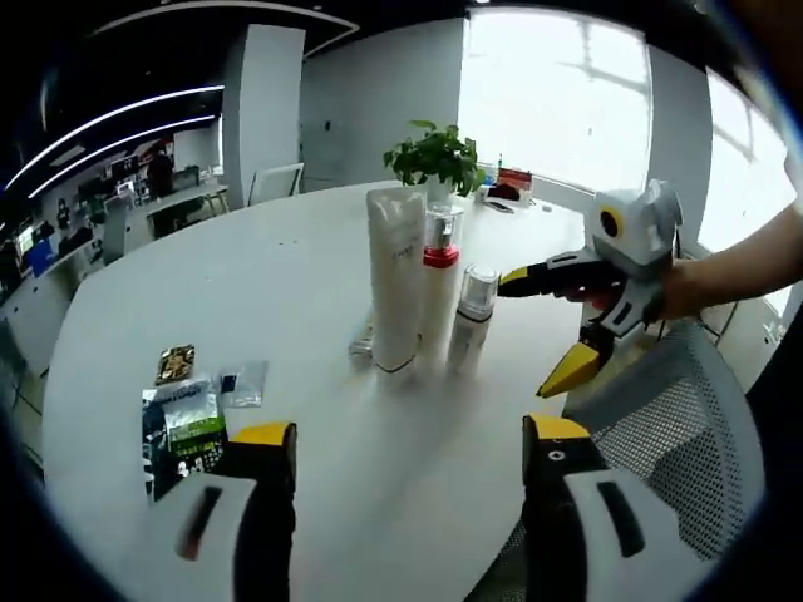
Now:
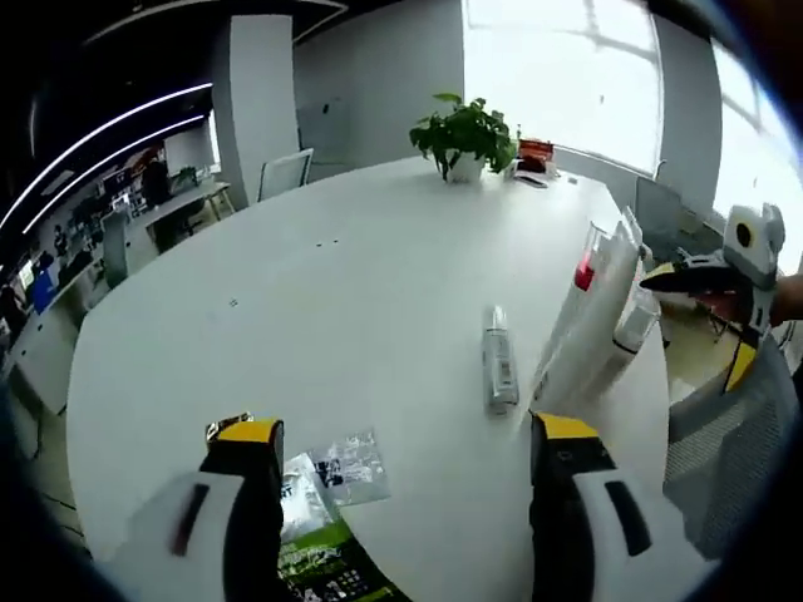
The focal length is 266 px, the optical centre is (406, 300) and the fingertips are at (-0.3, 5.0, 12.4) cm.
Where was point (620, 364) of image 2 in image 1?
[468, 333]
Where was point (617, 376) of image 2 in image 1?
[473, 345]
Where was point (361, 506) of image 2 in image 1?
[239, 409]
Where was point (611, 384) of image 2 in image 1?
[474, 353]
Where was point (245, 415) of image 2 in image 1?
[190, 346]
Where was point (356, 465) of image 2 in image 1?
[246, 382]
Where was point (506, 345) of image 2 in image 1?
[374, 314]
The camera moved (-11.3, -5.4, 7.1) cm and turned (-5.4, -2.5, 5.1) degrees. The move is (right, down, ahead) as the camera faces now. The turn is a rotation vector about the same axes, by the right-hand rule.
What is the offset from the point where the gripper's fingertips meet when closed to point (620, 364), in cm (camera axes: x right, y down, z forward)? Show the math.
Match in image 1: (468, 333)
Lens distortion: too large to triangulate
Depth ≈ 16.2 cm
Right of the camera ≈ 17.8 cm
Down from the camera ≈ 5.3 cm
From the fingertips = (right, down, depth) - fingertips = (17.8, 5.3, 16.2) - (-0.3, 5.0, 12.4) = (18.1, 0.3, 3.8) cm
Between the fingers? no
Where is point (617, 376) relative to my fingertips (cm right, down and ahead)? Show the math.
Match in image 1: (473, 345)
Lens distortion: too large to triangulate
Depth ≈ 16.9 cm
Right of the camera ≈ 18.4 cm
Down from the camera ≈ 6.7 cm
From the fingertips = (right, down, depth) - fingertips = (18.4, 6.7, 16.9) - (-0.3, 5.0, 12.4) = (18.7, 1.7, 4.5) cm
Between the fingers? no
